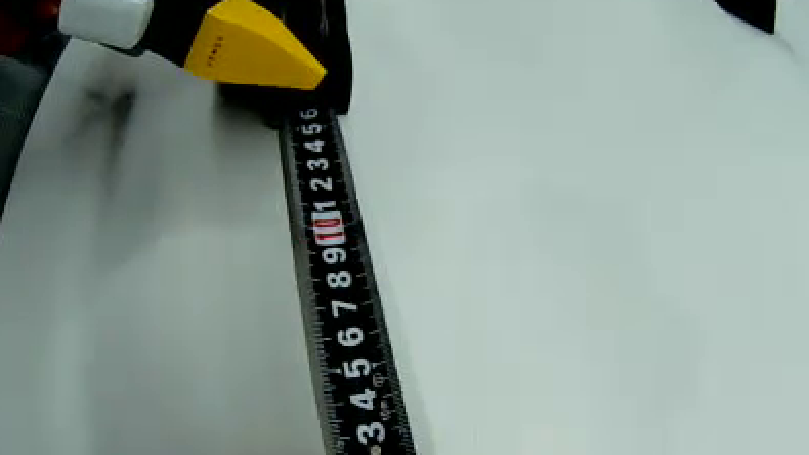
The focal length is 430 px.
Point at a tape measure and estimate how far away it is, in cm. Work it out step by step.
Position in the image: (359, 392)
Opposite edges: (307, 334), (381, 317)
Apparent size = √((381 − 307)² + (334 − 317)²) = 76 px
True size ≈ 2.2 cm
Distance = focal length × true size / apparent size = 430 × 2.2 / 76 = 12.4 cm
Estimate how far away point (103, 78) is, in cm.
21.0
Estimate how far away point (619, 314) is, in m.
0.148
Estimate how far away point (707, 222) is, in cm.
16.1
